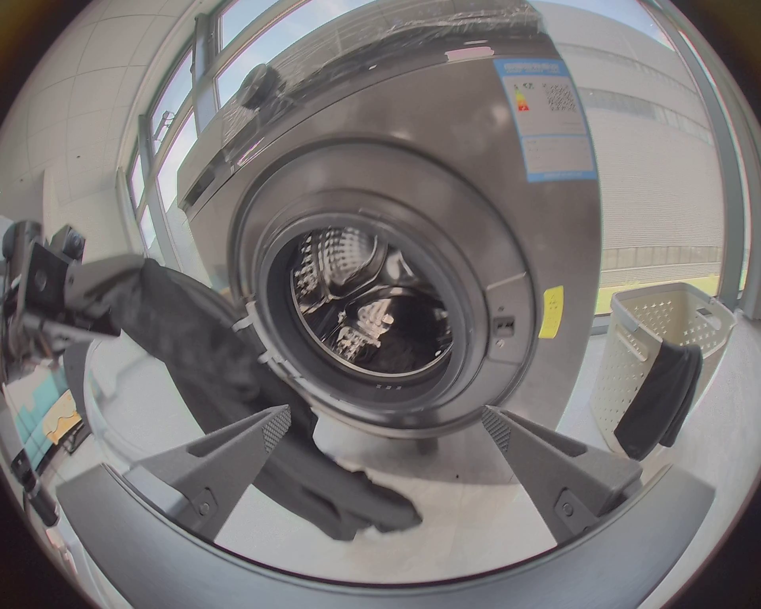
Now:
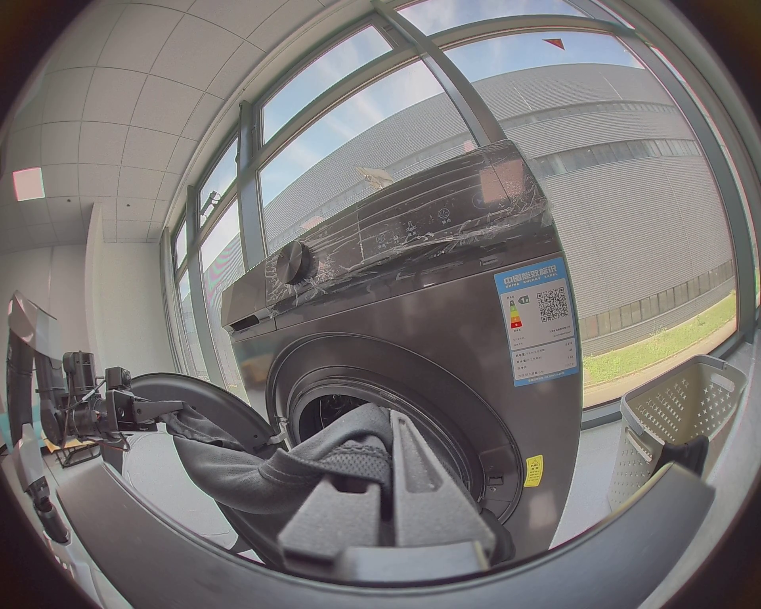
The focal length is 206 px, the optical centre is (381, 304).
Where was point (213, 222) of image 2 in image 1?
[168, 143]
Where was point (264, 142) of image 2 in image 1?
[222, 47]
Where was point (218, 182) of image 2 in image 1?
[172, 100]
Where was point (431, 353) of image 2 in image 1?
[424, 141]
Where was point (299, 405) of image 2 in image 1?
[265, 263]
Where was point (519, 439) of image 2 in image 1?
[536, 261]
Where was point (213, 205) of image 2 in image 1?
[167, 125]
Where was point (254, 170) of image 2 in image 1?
[211, 77]
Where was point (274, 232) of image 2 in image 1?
hidden
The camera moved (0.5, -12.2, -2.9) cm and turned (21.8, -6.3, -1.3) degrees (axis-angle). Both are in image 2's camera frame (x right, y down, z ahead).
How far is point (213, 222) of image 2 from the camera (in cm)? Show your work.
Match in image 1: (168, 143)
Lens distortion: too large to triangulate
Depth ≈ 170.5 cm
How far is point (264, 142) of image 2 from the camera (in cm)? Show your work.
Match in image 1: (222, 47)
Lens distortion: too large to triangulate
Depth ≈ 126.7 cm
